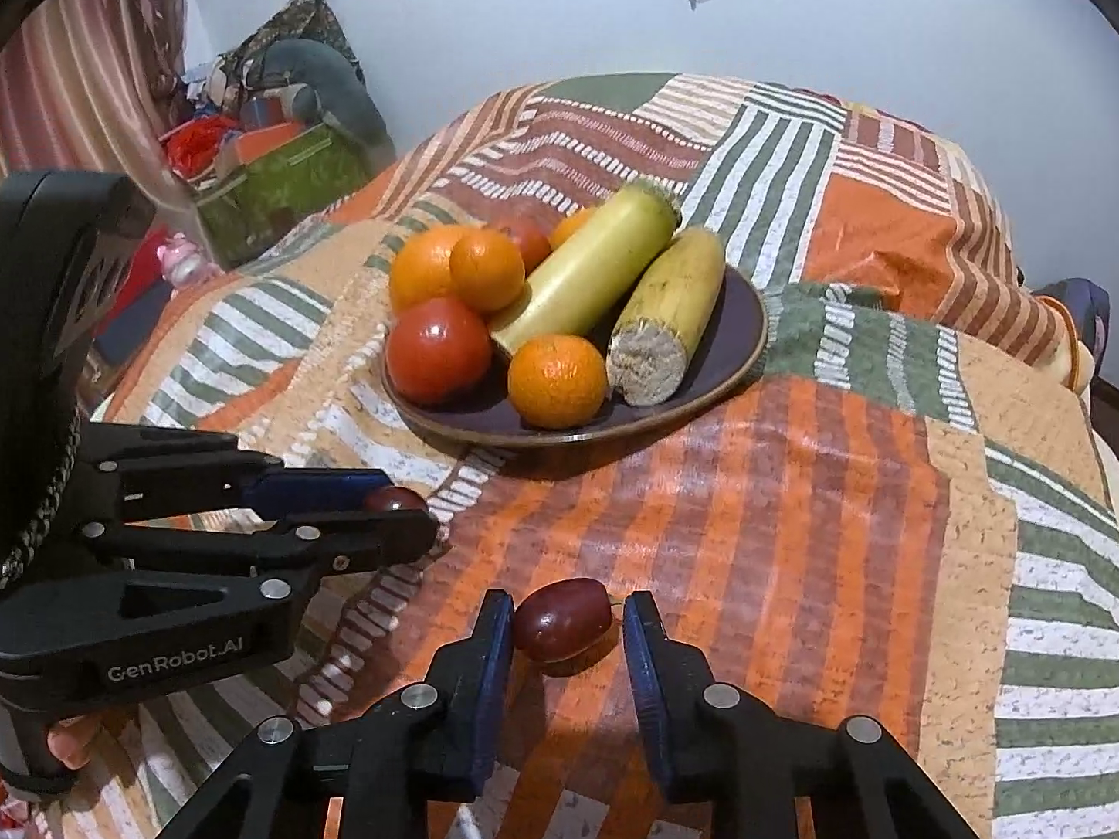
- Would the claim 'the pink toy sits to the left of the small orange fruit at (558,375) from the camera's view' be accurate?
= yes
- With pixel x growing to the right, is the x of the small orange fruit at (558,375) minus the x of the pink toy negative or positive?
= positive
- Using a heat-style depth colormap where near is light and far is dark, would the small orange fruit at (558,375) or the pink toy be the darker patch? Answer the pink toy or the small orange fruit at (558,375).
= the pink toy
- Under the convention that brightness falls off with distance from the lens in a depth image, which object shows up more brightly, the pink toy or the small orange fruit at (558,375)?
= the small orange fruit
